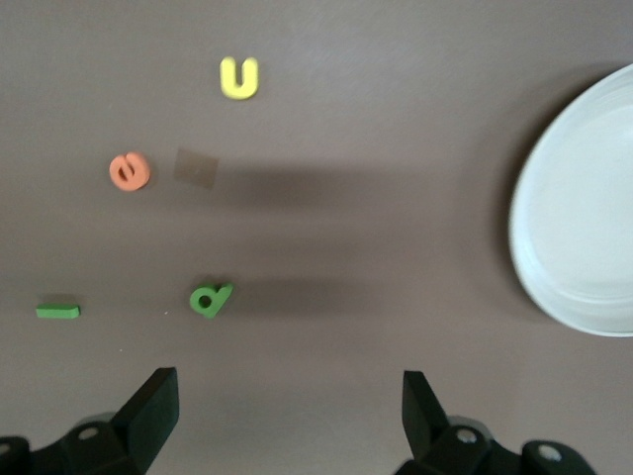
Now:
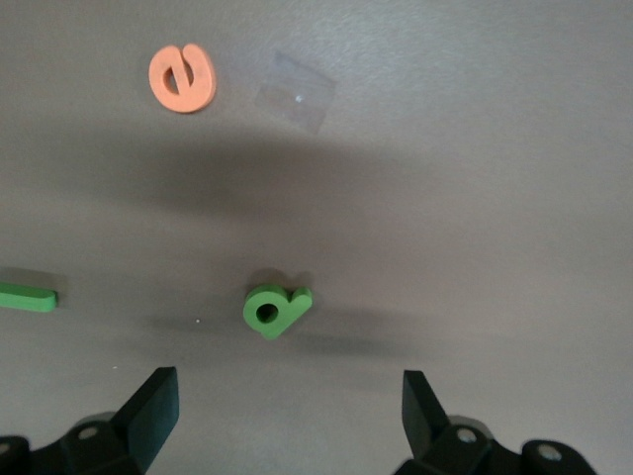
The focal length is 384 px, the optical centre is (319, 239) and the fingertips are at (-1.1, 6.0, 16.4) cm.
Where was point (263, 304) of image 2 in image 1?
[201, 296]
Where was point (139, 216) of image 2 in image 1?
[119, 252]
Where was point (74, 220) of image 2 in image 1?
[81, 260]
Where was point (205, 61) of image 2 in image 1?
[139, 161]
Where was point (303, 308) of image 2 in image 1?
[226, 295]
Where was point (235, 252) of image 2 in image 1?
[180, 266]
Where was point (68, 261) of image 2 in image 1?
[82, 285]
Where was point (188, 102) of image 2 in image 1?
[133, 184]
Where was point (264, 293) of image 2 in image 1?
[200, 289]
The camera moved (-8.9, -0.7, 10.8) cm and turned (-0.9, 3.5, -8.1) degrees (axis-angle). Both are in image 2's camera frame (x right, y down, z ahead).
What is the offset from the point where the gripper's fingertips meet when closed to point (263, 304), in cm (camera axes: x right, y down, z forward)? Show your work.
Match in image 1: (201, 296)
Lens distortion: small
Without the rotation = (201, 296) rotated by (0.9, -3.5, 8.1) degrees = (168, 272)
Parallax in x = 168 − 263 = -95 px
Pixels from centre = 168 − 319 = -151 px
Depth = (focal length × move right − pixels from centre × move ahead) ÷ parallax = (384 × (-8.9) − (-151) × 10.8) ÷ (-95) = (-3417.6 − (-1630.8)) ÷ (-95) = -1786.8 ÷ (-95) = 18.8 cm
Right of the camera = (x − centre x) × depth ÷ focal length = (263 − 319) × 18.8 ÷ 384 = -2.7 cm
Down from the camera = (y − centre y) × depth ÷ focal length = (304 − 239) × 18.8 ÷ 384 = 3.2 cm
From the fingertips = (right, down, depth) − fingertips = (-2.7, 3.2, 18.8) − (-1.1, 6.0, 16.4) = (-1.6, -2.8, 2.4) cm
Would closing now pinch that exact spot? no
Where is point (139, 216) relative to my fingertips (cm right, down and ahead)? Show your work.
Match in image 1: (119, 252)
Lens distortion: small
Without the rotation = (119, 252) rotated by (0.9, -3.5, 8.1) degrees = (89, 215)
Parallax in x = 89 − 139 = -50 px
Pixels from centre = 89 − 319 = -230 px
Depth = (focal length × move right − pixels from centre × move ahead) ÷ parallax = (384 × (-8.9) − (-230) × 10.8) ÷ (-50) = (-3417.6 − (-2484)) ÷ (-50) = -933.6 ÷ (-50) = 18.7 cm
Right of the camera = (x − centre x) × depth ÷ focal length = (139 − 319) × 18.7 ÷ 384 = -8.8 cm
Down from the camera = (y − centre y) × depth ÷ focal length = (216 − 239) × 18.7 ÷ 384 = -1.1 cm
From the fingertips = (right, down, depth) − fingertips = (-8.8, -1.1, 18.7) − (-1.1, 6.0, 16.4) = (-7.7, -7.1, 2.3) cm
Would closing now pinch that exact spot? no
